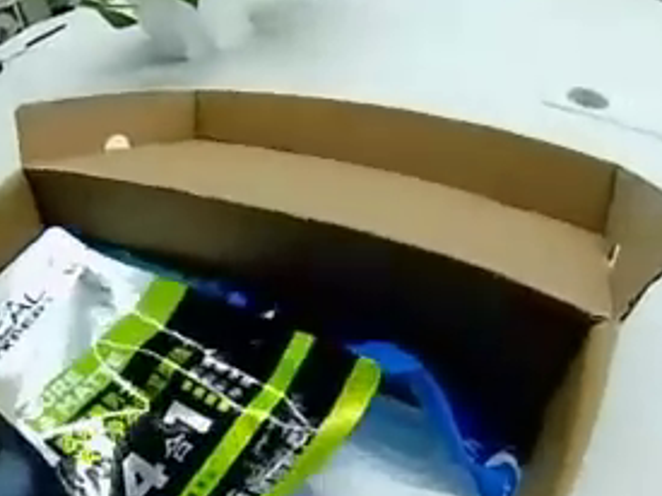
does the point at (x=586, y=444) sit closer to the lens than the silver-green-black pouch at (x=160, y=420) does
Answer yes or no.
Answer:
yes
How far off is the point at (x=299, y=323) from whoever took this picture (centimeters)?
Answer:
19 cm
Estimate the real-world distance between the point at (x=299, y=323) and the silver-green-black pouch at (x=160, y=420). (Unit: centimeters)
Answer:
7 cm
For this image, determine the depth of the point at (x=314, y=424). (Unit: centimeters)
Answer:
14 cm
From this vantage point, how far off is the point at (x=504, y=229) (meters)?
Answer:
0.21 m
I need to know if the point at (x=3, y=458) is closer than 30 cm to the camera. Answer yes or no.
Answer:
yes
